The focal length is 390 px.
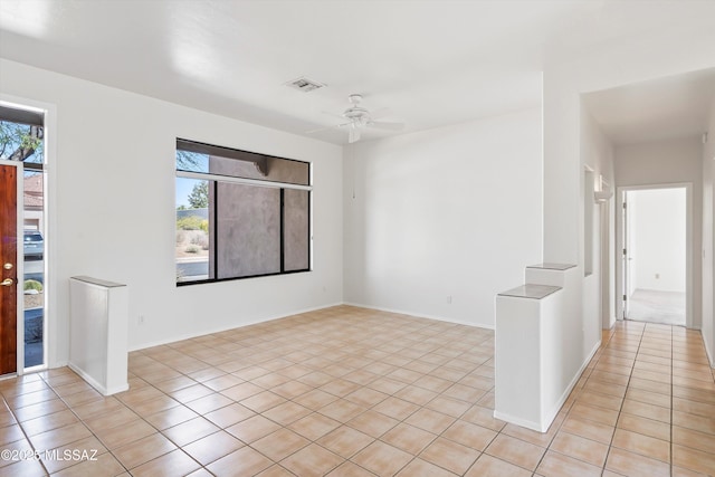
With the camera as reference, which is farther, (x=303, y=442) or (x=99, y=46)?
(x=99, y=46)

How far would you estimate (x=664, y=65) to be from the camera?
326cm

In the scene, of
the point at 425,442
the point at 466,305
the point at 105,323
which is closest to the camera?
the point at 425,442

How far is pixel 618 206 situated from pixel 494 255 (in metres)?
2.31

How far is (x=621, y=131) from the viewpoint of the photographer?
5.16 meters

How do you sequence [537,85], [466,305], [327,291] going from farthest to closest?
[327,291] > [466,305] > [537,85]

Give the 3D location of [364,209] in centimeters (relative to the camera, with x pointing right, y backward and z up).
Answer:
(13, -712, 53)

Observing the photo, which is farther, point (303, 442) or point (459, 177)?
point (459, 177)

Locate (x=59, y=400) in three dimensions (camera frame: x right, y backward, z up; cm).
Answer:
(-247, -326, -134)

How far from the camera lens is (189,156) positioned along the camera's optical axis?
5254 millimetres

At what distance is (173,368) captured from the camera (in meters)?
4.03

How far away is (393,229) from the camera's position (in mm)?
6695

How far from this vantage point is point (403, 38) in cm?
328

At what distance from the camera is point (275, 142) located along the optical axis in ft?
20.6

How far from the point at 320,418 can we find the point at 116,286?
212cm

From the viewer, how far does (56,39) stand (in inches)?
130

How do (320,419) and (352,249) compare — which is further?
(352,249)

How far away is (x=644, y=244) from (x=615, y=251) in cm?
386

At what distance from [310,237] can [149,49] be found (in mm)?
3969

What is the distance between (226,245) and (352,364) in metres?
2.71

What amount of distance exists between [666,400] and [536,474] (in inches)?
70.2

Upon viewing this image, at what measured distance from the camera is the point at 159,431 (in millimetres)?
2758

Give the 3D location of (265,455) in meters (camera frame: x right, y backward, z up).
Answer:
(-0.58, -2.48, -1.37)
